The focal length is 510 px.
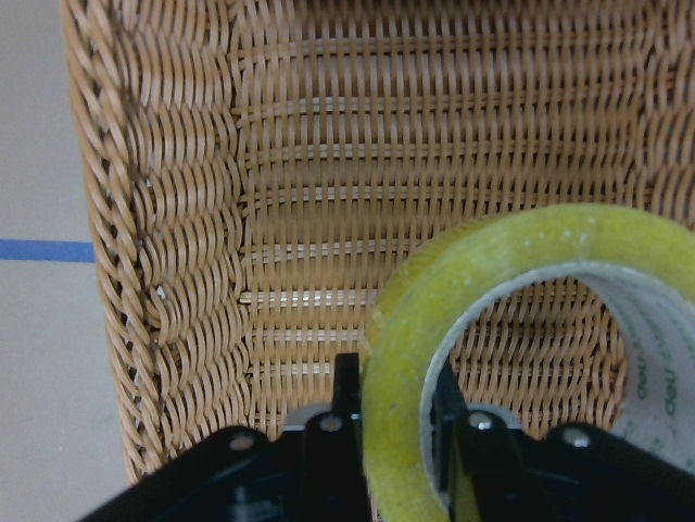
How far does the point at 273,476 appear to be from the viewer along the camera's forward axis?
10.3 cm

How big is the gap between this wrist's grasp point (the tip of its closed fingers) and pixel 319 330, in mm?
92

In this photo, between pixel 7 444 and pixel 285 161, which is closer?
pixel 285 161

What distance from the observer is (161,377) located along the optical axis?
19.6 cm

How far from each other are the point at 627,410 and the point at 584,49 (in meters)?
0.149

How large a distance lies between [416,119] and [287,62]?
0.197 feet

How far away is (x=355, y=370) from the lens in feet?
0.464

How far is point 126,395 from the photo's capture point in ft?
0.620

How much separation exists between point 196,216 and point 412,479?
0.135m

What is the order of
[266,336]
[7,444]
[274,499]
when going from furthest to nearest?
[7,444] > [266,336] > [274,499]

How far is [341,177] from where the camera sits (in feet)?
0.749

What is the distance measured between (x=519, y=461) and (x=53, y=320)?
0.241 metres

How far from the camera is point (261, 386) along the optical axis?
253 mm

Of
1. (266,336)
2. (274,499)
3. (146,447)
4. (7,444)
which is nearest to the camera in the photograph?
(274,499)

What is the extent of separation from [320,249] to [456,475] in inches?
5.76

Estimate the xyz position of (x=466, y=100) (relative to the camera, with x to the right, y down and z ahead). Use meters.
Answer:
(0.048, -0.069, 0.220)

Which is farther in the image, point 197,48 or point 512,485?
point 197,48

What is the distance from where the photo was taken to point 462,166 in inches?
9.01

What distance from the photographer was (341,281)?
241 millimetres

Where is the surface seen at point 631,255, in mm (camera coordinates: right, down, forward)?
(68, -1, 126)

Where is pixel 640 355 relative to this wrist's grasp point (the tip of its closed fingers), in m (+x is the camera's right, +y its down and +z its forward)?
(0.089, -0.005, 0.021)

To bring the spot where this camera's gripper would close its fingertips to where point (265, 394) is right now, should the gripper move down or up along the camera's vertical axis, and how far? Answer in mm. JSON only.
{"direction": "down", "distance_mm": 29}

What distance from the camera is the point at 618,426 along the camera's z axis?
187mm

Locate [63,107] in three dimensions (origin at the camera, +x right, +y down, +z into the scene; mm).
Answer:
(-130, -67, 224)

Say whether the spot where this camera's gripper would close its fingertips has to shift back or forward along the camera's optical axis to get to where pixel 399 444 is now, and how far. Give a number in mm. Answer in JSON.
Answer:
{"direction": "back", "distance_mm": 34}

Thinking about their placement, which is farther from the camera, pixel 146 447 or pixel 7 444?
pixel 7 444

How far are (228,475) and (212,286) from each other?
0.440ft
